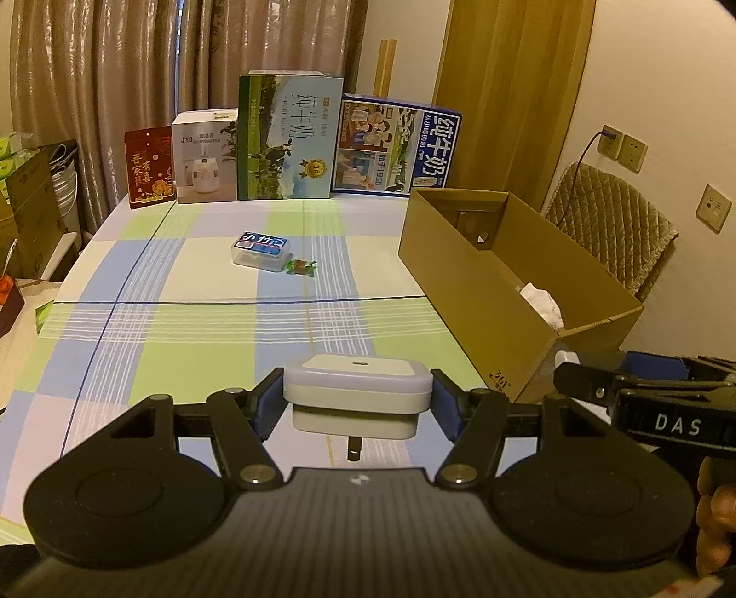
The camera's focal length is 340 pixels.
Input: Camera-to-surface at x=77, y=175 range?
Output: Depth: 1.126 metres.
Input: Camera-to-surface at x=81, y=258 range?
Output: Depth: 0.461 metres.
Input: Camera-to-surface at x=521, y=300 range?
Output: Depth: 0.316 metres.
Input: Camera-to-surface at x=379, y=307 range?
Output: Depth: 0.483 metres.
Input: Camera-to-surface at x=467, y=215 range?
Output: Depth: 0.573 metres.
Input: Camera-to-surface at x=610, y=275 range?
Output: Depth: 0.393 metres.
Input: how far away is the surface at x=274, y=119 from the camera in this shot
Output: Somewhere near 0.588 metres.
